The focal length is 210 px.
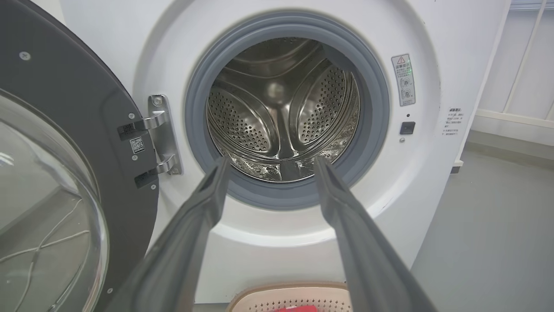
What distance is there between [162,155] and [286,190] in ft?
0.829

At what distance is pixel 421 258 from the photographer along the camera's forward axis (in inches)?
26.08

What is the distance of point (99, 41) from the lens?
279mm

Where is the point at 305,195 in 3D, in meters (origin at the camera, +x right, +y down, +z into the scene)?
(0.060, 0.092, 0.427)

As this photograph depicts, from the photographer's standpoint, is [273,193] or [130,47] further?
[273,193]

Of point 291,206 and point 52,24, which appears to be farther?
point 291,206

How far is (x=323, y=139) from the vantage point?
2.570 feet

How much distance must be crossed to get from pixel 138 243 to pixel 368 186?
410 millimetres

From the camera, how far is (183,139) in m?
0.366

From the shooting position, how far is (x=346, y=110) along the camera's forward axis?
2.441ft

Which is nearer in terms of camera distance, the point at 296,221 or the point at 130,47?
the point at 130,47

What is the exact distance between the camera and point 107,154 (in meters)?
0.261

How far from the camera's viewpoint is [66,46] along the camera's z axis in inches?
8.29

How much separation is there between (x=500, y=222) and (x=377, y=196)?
771 mm

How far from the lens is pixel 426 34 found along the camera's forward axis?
0.292 meters

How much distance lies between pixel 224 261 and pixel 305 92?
1.812 feet

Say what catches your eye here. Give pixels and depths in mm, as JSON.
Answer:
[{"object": "drum", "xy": [281, 108], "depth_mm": 744}]

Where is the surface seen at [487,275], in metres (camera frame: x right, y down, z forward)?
(0.628, 0.373, 0.594)
